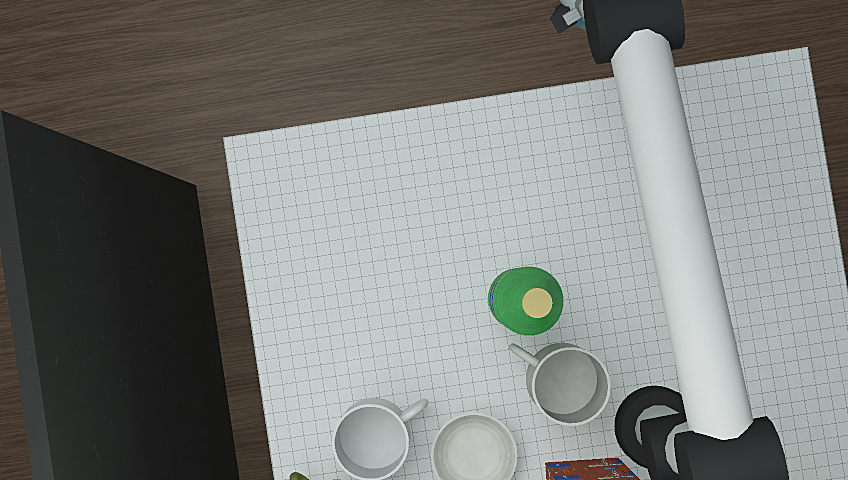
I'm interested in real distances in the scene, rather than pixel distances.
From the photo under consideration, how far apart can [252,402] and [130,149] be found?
0.493 metres

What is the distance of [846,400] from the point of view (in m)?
1.519

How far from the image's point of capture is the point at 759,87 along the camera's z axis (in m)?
1.533

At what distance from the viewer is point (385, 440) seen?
1521 mm

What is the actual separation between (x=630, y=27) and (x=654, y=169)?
0.140 metres

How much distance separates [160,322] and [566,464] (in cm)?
61.1

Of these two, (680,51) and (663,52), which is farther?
(680,51)

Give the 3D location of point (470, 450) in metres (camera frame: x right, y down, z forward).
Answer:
(0.058, 0.261, 1.519)

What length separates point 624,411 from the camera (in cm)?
148.8

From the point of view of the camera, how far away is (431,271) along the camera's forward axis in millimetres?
1531

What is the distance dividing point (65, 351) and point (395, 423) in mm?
433

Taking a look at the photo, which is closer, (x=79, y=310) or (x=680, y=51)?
(x=79, y=310)

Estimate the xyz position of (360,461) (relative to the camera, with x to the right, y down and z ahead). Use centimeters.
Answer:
(-7.9, 27.5, 152.1)

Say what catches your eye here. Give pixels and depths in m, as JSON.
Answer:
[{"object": "mug", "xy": [566, 382], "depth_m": 1.520}, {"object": "bowl", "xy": [474, 449], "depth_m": 1.519}]

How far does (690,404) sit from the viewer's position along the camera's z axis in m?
1.113

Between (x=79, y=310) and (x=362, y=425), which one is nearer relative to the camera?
(x=79, y=310)

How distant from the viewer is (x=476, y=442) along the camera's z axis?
1520 mm

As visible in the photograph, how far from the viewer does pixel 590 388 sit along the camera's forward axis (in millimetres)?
1520
